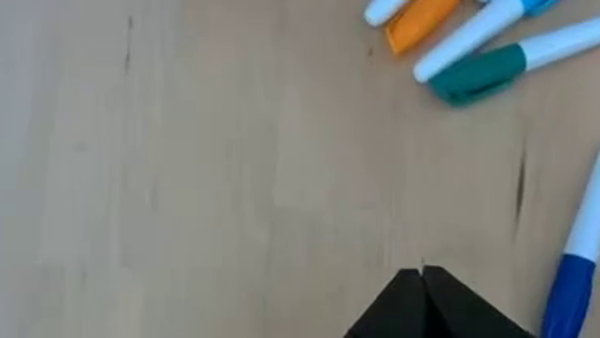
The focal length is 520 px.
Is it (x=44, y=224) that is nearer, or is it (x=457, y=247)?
(x=457, y=247)

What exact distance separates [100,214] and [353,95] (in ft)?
0.362

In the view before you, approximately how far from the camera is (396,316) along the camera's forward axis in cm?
7.7

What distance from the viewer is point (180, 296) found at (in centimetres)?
20.2

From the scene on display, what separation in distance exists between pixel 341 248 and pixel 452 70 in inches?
3.22

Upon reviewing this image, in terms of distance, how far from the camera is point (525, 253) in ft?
0.623

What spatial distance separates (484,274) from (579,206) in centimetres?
4.4

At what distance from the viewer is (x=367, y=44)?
0.216 m

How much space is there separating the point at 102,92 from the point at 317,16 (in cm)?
9.4

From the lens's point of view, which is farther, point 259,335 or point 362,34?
point 362,34

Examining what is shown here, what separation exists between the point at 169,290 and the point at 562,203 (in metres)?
0.155

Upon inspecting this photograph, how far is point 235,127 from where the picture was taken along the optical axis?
0.704 feet

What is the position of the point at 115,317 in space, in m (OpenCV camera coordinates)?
(-0.070, 0.057, 0.203)

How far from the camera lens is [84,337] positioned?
20.3 centimetres

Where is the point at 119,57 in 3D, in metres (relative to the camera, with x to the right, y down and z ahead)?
(-0.074, -0.046, 0.227)

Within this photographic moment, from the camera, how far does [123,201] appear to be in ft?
0.699

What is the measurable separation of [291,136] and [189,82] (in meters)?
0.048

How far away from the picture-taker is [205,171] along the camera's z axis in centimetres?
21.2

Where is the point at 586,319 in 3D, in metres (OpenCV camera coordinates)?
(0.107, 0.056, 0.182)

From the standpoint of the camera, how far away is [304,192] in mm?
205
